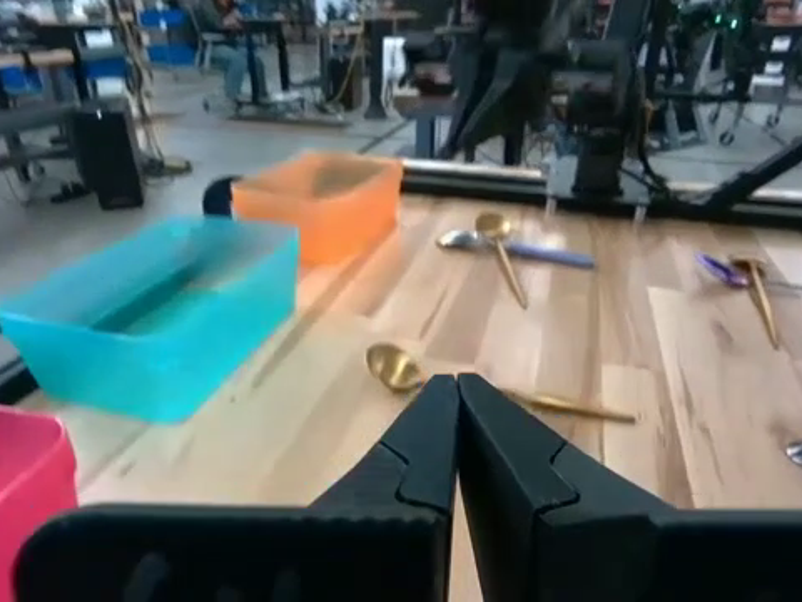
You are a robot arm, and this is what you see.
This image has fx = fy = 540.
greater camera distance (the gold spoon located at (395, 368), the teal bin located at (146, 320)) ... the teal bin
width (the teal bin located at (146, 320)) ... 19.0 centimetres
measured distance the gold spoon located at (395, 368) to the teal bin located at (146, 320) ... 21.7 centimetres
